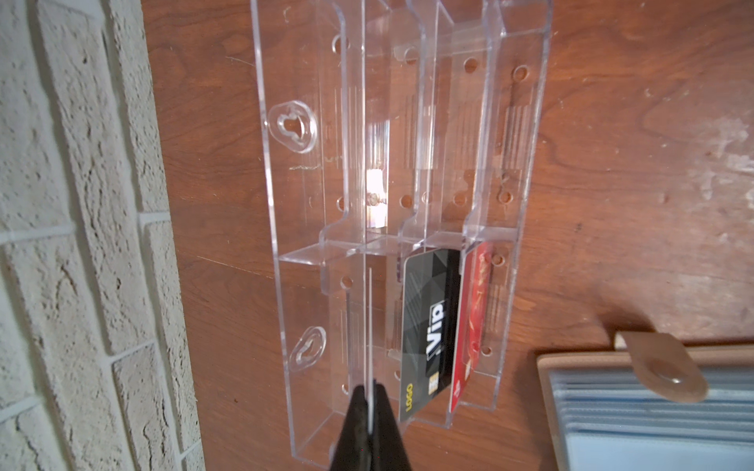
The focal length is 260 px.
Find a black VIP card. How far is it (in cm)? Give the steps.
Location: (430, 270)
Endpoints: (427, 403), (433, 251)
Size in the image = √((433 - 427)² + (403 - 251)²) = 152 px
True size ≈ 8.0 cm
Distance = focal length × true size / size in the image = 260 × 8.0 / 152 = 13.7 cm
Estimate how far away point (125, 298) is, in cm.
28.1
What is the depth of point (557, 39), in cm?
13.7
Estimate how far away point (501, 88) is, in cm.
15.1
